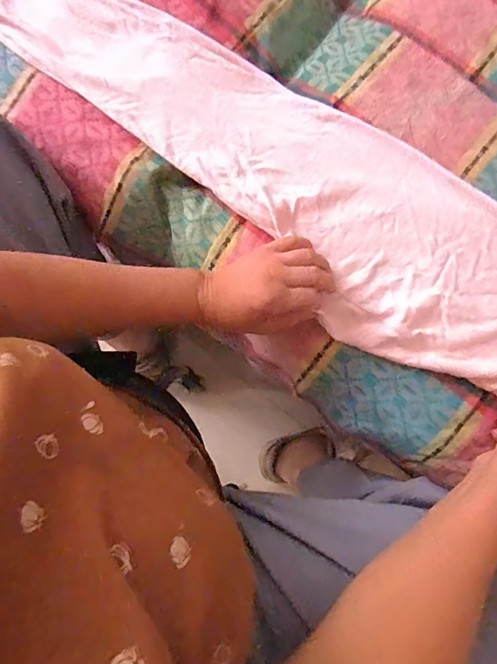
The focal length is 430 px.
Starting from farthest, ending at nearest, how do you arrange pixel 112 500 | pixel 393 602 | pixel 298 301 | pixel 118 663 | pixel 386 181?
pixel 386 181 > pixel 298 301 > pixel 393 602 > pixel 112 500 > pixel 118 663

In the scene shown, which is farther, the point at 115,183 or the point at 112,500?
the point at 115,183

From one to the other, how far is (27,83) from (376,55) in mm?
420

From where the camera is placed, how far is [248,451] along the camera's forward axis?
93.5 centimetres

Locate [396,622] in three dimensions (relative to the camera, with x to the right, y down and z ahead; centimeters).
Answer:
(11.0, 21.2, 31.6)

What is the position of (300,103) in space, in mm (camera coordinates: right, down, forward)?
(62, -263, 479)

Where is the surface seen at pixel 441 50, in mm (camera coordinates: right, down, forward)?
(237, -345, 497)

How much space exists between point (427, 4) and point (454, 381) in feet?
1.539

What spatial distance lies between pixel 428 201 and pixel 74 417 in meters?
0.407

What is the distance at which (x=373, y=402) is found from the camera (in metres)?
0.478

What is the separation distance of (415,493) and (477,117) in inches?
17.14

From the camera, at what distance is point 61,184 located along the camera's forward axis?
510mm

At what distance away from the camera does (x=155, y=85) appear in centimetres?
48.9

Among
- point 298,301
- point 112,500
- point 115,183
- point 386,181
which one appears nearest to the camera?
point 112,500

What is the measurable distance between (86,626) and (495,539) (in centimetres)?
30.2

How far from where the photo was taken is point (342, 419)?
51.3cm

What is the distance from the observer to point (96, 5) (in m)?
0.498

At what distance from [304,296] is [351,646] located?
28.1 centimetres

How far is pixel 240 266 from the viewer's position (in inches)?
17.13

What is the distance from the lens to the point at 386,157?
1.513 feet

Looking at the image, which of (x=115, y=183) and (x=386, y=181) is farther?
(x=115, y=183)

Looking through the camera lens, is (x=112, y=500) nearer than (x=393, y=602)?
Yes

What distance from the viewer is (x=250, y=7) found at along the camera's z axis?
50.8cm
